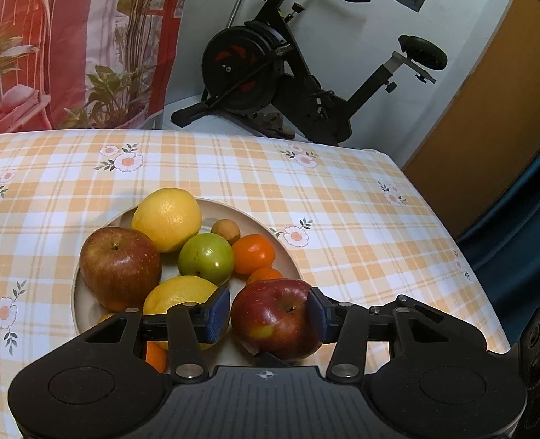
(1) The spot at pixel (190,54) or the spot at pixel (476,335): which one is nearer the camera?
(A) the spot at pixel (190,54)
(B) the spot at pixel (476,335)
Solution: B
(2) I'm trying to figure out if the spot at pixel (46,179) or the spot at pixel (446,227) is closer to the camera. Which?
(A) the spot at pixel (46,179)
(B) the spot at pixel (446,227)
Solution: A
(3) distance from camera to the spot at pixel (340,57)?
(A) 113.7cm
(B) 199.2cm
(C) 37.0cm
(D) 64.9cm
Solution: A
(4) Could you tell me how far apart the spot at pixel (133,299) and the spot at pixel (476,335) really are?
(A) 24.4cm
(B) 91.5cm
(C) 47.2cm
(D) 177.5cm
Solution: A
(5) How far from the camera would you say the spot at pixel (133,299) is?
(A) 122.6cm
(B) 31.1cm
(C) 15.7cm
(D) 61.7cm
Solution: C
